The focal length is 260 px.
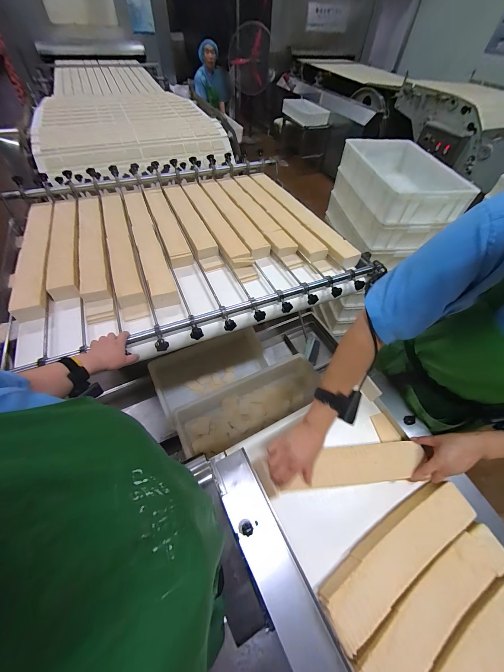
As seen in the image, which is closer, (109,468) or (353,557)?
(109,468)

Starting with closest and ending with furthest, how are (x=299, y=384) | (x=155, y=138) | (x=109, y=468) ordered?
(x=109, y=468) → (x=299, y=384) → (x=155, y=138)

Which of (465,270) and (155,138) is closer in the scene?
(465,270)

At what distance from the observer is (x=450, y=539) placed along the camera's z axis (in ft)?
1.697

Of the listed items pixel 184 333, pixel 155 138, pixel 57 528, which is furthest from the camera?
pixel 155 138

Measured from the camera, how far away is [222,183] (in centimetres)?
131.1

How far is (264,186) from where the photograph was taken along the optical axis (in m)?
1.246

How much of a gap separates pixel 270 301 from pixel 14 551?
728 mm

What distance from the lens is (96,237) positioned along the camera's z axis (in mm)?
1012

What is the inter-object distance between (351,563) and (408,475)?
0.211 metres

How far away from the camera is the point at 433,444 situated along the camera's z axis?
0.576 meters

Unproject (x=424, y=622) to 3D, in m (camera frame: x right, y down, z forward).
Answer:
(0.302, 0.502, 0.457)

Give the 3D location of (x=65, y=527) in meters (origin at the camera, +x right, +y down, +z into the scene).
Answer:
(-0.138, 0.141, 0.192)

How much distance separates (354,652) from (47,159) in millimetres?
2174

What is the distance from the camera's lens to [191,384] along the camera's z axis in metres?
1.632

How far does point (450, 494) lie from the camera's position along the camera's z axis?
0.556 meters

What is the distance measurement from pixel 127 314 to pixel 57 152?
1.285 metres

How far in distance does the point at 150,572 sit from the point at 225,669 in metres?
1.467

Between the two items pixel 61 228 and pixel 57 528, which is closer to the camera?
pixel 57 528

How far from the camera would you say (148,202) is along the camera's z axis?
3.784 ft

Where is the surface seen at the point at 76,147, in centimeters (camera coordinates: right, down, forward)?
(-98.8, -106.6, 147.2)

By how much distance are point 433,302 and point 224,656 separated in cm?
159.3

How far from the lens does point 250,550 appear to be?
20.60 inches
